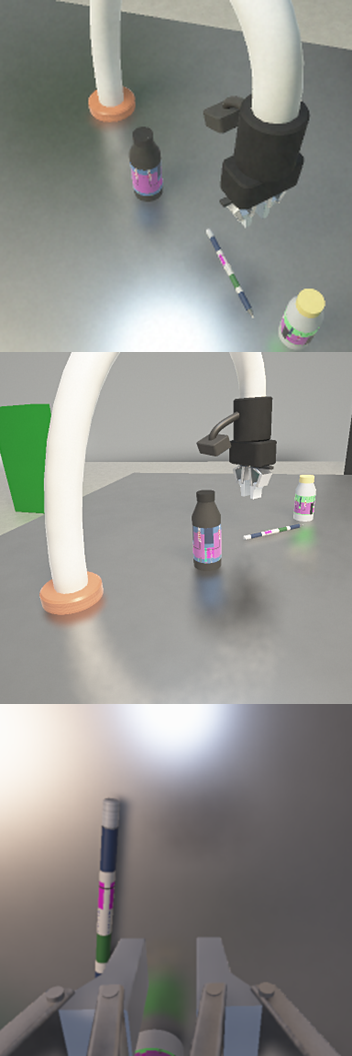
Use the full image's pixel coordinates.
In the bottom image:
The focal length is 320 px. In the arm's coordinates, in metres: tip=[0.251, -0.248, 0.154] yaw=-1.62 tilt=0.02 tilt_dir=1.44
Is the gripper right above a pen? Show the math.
Pen: pixel (107, 881)
Where the gripper would land: (183, 880)
Gap right in the picture: about -0.042 m
Gap up in the picture: about 0.004 m
Picture right, in the arm's axes = (cos(yaw), sin(yaw)) = (cos(-1.62), sin(-1.62)) = (-0.049, -0.999)
Picture up, in the arm's axes = (-sin(yaw), cos(yaw)) = (0.999, -0.049)
Move = gap right * picture right + gap up * picture up = -0.042 * (-0.049, -0.999) + 0.004 * (0.999, -0.049) = (0.006, 0.042) m
Target = tip + move = (0.251, -0.248) + (0.006, 0.042) = (0.257, -0.206) m
Distance to move = sqrt(0.006^2 + 0.042^2) = 0.042 m
Lined up (within 0.02 m)? 0.042 >= 0.02, so no
